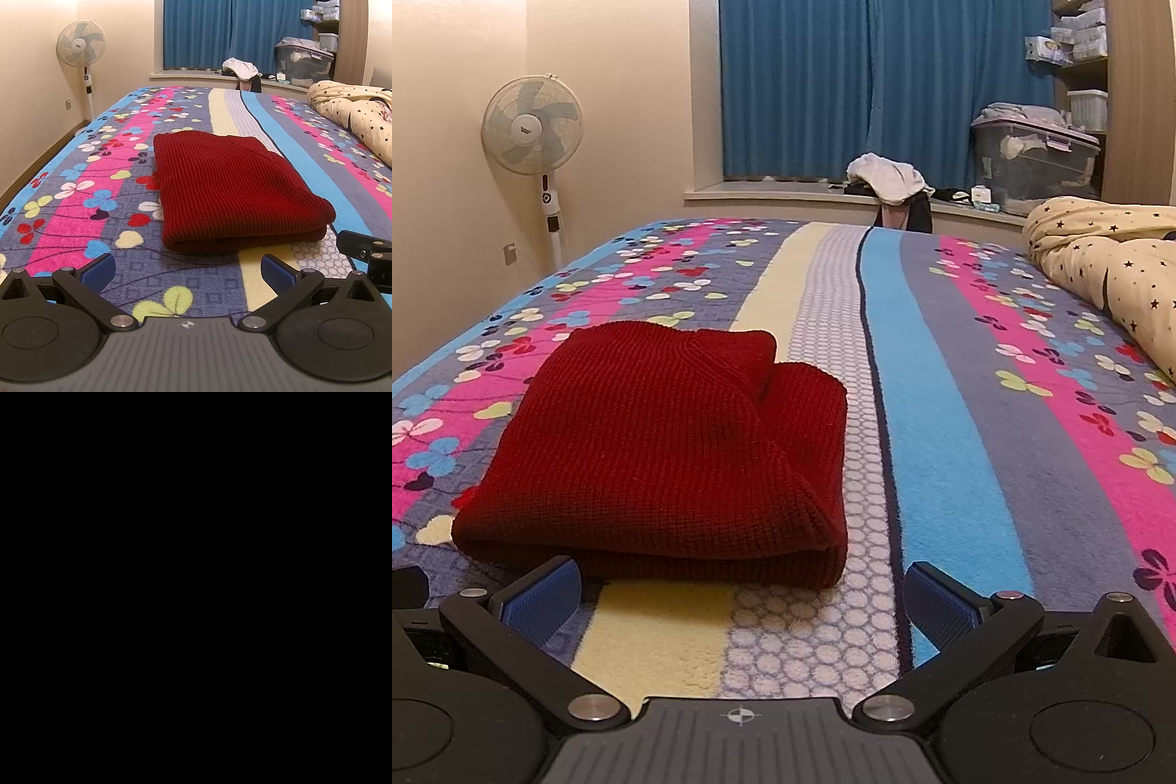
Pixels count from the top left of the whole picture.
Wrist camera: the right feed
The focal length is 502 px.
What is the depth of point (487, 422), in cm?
47.9
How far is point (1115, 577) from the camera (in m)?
0.29
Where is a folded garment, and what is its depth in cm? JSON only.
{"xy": [661, 457], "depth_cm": 30.9}
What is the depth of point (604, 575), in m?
0.30
